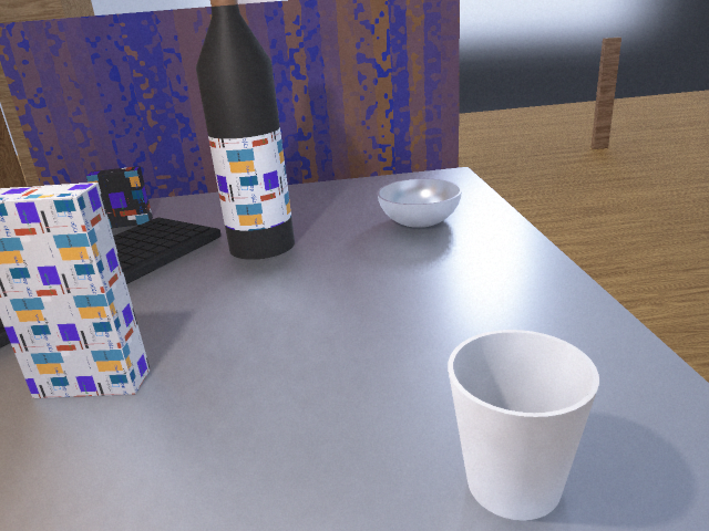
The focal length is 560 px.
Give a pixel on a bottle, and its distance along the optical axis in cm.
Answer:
(244, 136), 64.6 cm

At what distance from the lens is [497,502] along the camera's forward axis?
331mm

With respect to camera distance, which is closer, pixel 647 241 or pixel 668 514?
pixel 668 514

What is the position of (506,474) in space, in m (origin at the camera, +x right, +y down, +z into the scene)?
(0.086, 0.117, 0.313)

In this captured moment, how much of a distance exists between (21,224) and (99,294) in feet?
0.243

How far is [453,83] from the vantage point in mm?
1060

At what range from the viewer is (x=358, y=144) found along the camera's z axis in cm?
109.0

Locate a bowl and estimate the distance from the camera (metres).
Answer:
[419,195], 0.827 metres

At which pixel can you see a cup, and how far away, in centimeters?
(519,444), 29.7 centimeters

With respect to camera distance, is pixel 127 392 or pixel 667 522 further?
pixel 127 392

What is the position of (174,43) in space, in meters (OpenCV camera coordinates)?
(-0.317, -0.392, 0.981)

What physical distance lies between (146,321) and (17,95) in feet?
2.175

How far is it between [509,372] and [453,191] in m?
0.465

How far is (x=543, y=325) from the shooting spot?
0.523 metres

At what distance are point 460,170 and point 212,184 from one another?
479 millimetres

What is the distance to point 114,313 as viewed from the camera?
1.457 ft

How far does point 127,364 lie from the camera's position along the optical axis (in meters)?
0.462

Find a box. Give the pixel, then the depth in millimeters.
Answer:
(67, 293), 432 millimeters

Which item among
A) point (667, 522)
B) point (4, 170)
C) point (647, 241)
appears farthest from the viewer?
point (647, 241)

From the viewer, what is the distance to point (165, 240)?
749 mm

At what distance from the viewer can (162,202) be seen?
3.151 feet
